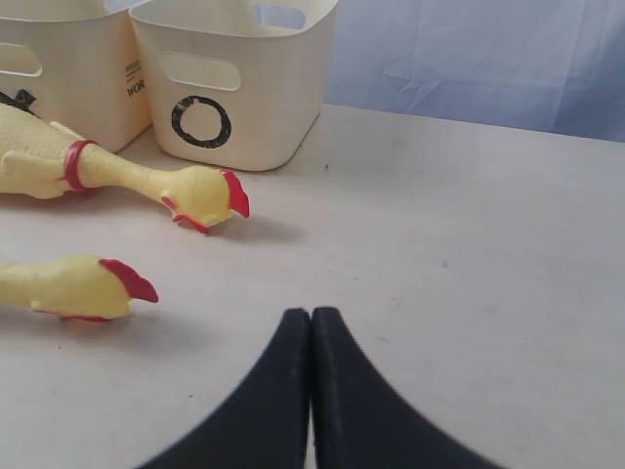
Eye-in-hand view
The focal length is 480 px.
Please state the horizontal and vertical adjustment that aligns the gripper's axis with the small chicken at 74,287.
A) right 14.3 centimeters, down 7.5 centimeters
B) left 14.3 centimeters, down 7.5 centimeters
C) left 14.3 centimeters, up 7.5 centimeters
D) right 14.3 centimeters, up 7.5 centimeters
B
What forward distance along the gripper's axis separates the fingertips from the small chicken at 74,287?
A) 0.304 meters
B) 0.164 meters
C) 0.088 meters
B
